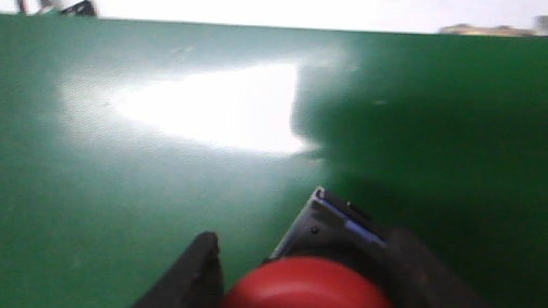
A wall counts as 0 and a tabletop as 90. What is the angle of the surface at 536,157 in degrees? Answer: 90°
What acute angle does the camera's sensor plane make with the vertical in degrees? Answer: 81°
